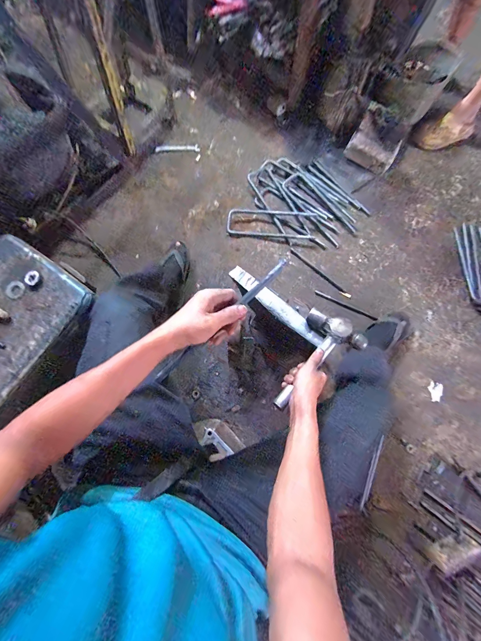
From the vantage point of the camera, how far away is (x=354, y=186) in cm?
120.7

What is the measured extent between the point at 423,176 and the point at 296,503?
4.605ft

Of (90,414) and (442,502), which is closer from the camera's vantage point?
(90,414)

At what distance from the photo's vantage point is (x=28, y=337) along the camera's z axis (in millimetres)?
647

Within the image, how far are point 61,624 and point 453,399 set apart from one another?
3.662 ft

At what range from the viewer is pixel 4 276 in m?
0.684

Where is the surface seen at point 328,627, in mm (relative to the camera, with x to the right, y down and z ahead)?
(85, 295, 268)

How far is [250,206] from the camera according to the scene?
1.169 metres

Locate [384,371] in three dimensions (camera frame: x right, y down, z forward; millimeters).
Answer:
(468, 166, 909)

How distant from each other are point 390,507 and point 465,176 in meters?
1.375

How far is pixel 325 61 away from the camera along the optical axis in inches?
42.93

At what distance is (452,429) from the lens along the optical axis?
0.911 metres

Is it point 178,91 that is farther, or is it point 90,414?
point 178,91

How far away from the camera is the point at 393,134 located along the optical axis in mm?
1107

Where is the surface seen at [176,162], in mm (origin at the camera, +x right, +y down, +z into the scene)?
(-285, -706, 1246)

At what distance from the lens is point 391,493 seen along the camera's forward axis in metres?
0.887

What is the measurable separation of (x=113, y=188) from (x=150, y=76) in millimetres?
564

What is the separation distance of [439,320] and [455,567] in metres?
0.732

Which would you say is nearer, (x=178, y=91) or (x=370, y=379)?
(x=370, y=379)

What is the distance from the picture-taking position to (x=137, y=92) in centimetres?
126.1

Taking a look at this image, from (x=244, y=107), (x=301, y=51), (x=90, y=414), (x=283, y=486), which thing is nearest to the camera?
(x=90, y=414)

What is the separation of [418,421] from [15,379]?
1162 millimetres

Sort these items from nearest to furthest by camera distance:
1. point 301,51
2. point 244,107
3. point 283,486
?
point 283,486 → point 301,51 → point 244,107
